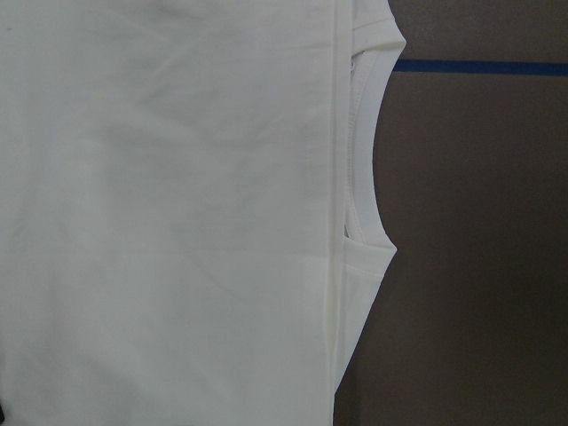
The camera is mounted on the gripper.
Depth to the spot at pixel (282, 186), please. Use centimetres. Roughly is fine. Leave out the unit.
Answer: 33
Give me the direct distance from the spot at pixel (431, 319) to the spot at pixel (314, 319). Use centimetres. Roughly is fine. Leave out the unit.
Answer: 9
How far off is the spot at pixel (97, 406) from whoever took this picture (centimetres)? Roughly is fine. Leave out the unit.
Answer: 33
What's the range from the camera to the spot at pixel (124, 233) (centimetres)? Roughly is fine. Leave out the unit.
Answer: 33
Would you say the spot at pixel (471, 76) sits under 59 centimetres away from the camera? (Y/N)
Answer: Y
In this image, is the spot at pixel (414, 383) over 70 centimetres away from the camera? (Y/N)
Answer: N
